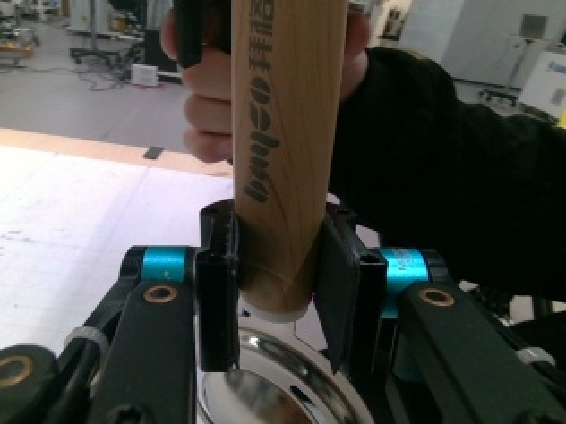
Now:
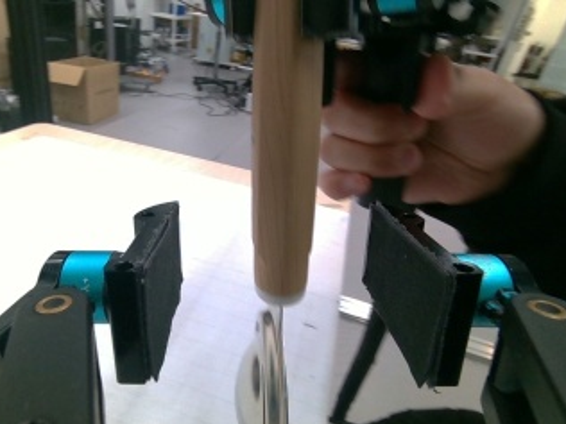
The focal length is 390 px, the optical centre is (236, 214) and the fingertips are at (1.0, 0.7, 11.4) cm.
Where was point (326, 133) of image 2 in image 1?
[190, 94]
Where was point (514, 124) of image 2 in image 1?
[351, 76]
